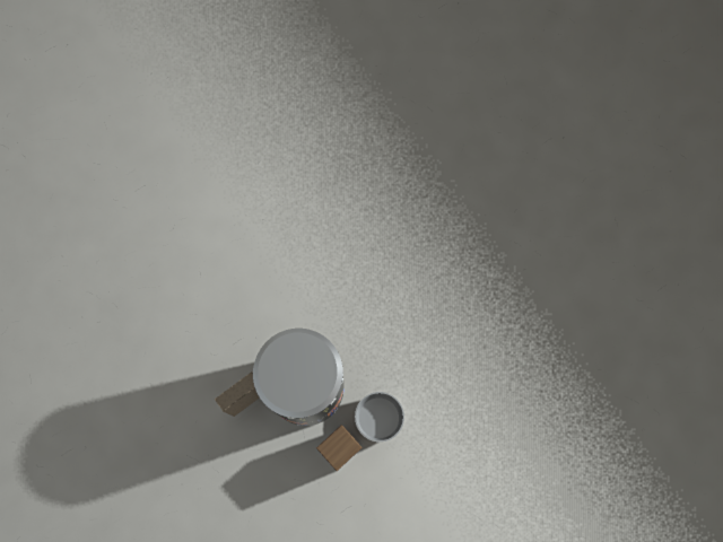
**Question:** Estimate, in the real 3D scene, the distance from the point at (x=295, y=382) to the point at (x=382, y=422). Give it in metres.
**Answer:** 0.139

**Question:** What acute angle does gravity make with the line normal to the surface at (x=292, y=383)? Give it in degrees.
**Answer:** 0

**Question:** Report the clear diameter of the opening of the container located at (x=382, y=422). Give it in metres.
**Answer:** 0.040

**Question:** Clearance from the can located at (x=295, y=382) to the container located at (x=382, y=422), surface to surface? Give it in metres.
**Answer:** 0.015

